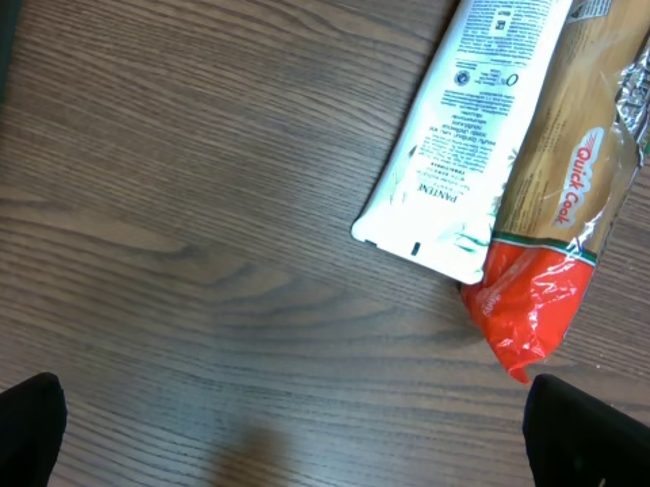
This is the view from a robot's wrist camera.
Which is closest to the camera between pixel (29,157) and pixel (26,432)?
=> Pixel (26,432).
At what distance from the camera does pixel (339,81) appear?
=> 264 millimeters.
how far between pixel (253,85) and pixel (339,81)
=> 51 millimeters.
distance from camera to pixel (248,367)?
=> 272 millimeters.
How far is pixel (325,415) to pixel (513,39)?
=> 236 millimeters.
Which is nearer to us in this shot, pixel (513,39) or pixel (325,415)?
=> Pixel (513,39).
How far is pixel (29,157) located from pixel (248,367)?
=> 189 millimeters.
